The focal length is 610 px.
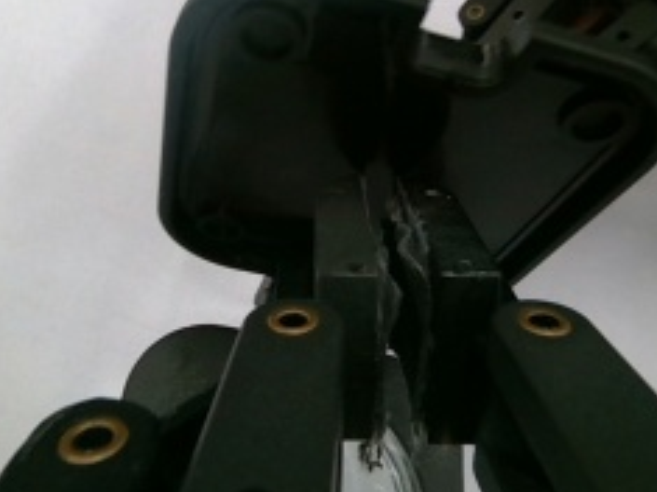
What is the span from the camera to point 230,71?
84 mm

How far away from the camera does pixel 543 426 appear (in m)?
0.061

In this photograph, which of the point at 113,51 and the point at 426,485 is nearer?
the point at 426,485

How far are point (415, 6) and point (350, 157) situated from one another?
0.086ft

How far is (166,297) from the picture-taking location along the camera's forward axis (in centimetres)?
21.7

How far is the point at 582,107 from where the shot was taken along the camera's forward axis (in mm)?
90

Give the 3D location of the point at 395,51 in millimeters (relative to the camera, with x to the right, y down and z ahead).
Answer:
(8, -24, 73)

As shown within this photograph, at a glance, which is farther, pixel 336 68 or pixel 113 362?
pixel 113 362

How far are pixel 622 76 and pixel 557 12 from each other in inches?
3.57

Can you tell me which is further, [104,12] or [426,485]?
[104,12]

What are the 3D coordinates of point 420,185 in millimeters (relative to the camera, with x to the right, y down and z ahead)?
(14, -9, 93)

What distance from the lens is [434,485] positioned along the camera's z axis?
12.0cm

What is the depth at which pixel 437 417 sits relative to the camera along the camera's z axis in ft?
0.285

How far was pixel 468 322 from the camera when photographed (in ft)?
0.263

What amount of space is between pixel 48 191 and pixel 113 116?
0.138 ft

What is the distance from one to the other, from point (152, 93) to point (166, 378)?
175mm

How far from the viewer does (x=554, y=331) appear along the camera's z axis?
73 millimetres
